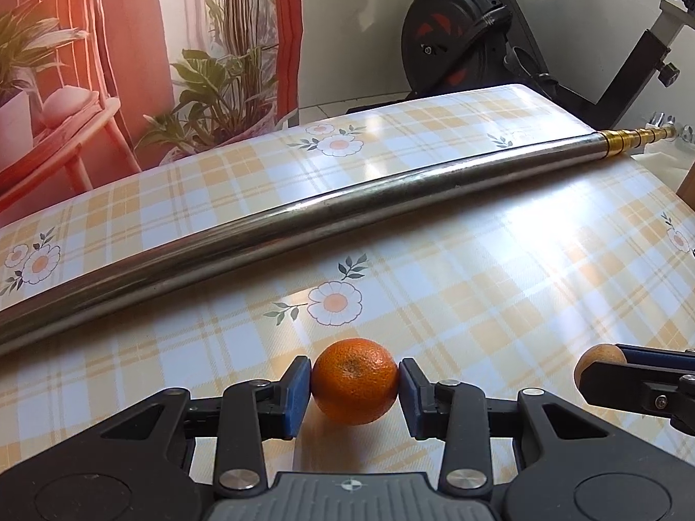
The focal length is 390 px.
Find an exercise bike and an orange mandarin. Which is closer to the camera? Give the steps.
Exercise bike: pixel (463, 29), depth ≈ 84.6 cm
Orange mandarin: pixel (355, 382), depth ≈ 12.7 cm
Compare the depths: 12.7 < 84.6
Closer: orange mandarin
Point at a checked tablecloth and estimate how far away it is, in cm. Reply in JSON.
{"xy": [489, 297], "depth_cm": 20.7}
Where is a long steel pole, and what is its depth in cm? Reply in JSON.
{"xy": [309, 215], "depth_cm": 20.9}
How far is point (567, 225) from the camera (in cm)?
25.0
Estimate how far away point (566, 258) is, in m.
0.229
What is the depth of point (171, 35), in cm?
47.1
